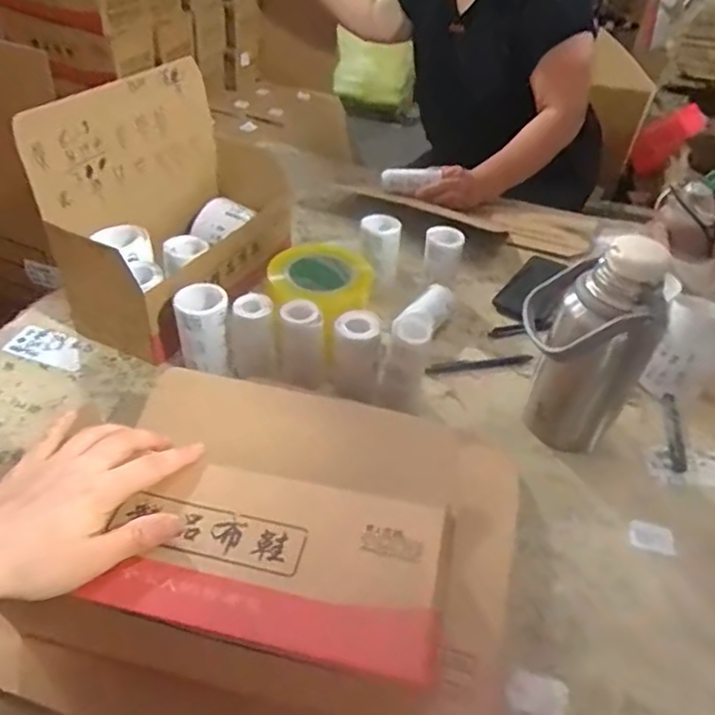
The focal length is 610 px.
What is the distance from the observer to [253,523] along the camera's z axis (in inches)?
15.36

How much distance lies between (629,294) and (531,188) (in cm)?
95.0

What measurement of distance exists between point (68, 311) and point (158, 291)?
20.0 cm

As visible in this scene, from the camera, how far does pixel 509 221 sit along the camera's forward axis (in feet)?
3.60

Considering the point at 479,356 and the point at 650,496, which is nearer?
the point at 650,496

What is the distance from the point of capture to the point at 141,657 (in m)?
0.45

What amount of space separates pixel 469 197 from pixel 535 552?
28.95 inches

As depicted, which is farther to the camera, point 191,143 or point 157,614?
point 191,143

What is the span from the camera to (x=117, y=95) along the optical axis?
670mm

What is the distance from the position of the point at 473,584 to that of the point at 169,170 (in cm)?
61.0

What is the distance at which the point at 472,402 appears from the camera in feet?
2.33

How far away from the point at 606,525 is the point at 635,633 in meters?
0.11

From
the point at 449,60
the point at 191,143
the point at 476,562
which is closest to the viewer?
the point at 476,562

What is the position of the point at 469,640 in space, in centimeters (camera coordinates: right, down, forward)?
(8.8, 22.3, 48.0)

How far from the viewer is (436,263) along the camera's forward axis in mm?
828

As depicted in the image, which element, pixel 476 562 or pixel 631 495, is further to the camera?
pixel 631 495

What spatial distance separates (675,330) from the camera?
71.9 cm

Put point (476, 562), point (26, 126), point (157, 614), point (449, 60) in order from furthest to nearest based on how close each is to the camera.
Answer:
1. point (449, 60)
2. point (26, 126)
3. point (476, 562)
4. point (157, 614)

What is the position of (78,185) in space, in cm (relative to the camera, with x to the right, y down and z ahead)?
(-31.0, -19.1, 67.7)

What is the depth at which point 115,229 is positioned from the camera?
736 millimetres

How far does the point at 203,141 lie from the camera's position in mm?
785

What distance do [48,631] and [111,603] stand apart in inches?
5.67

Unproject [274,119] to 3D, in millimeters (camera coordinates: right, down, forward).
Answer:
(-215, -613, 1570)
